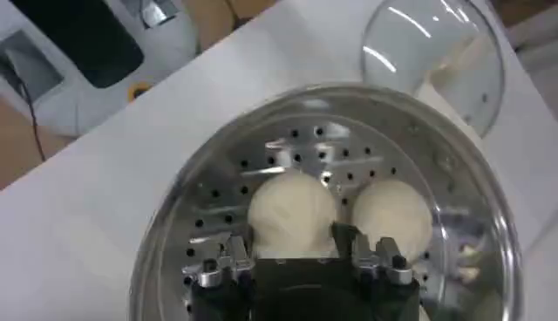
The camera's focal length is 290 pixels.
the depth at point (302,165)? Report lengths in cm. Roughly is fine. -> 26cm
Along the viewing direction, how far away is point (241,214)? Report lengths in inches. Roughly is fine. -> 10in
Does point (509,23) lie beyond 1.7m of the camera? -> No
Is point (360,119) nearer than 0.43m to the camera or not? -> Yes
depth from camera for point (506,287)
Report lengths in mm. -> 229mm
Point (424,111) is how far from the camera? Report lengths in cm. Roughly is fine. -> 21cm
